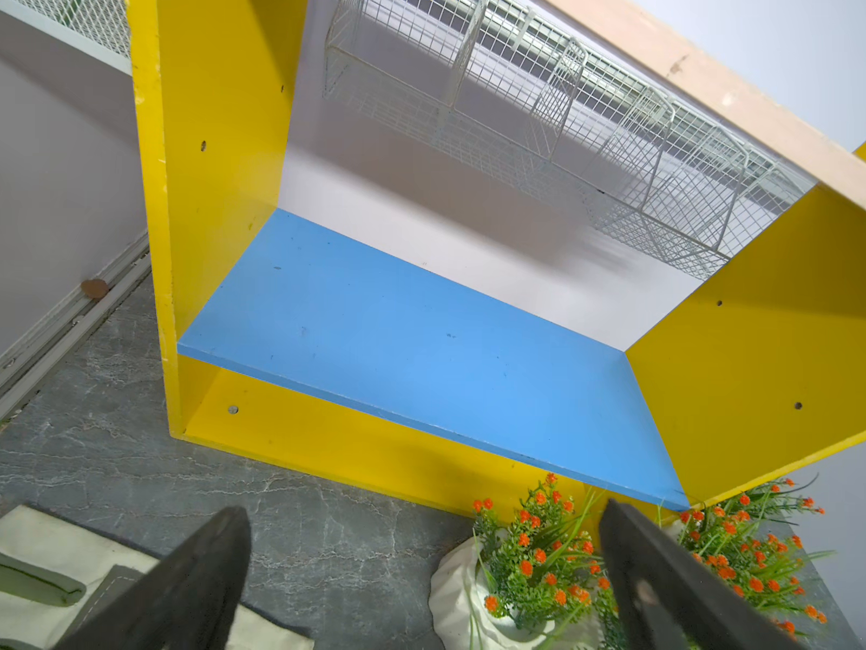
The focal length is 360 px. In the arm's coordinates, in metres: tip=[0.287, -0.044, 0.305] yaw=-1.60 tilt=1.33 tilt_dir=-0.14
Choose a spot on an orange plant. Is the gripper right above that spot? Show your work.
Orange plant: at (535, 557)
Going straight down, the gripper lands at: (296, 637)
Offset right in the image ≈ 0.157 m
Offset up in the image ≈ 0.052 m
Image right, in the arm's axes = (cos(yaw), sin(yaw)) = (cos(-1.60), sin(-1.60)) = (-0.029, -1.000)
Image up, in the arm's axes = (-sin(yaw), cos(yaw)) = (1.000, -0.029)
Move = offset right · image right + offset up · image up = 0.157 · (-0.029, -1.000) + 0.052 · (1.000, -0.029) = (0.047, -0.159) m
Target = tip + move = (0.287, -0.044) + (0.047, -0.159) = (0.334, -0.203) m
Distance to move = √(0.047² + (-0.159)²) = 0.166 m
Lined up (within 0.02 m)? 0.166 ≥ 0.02, so no
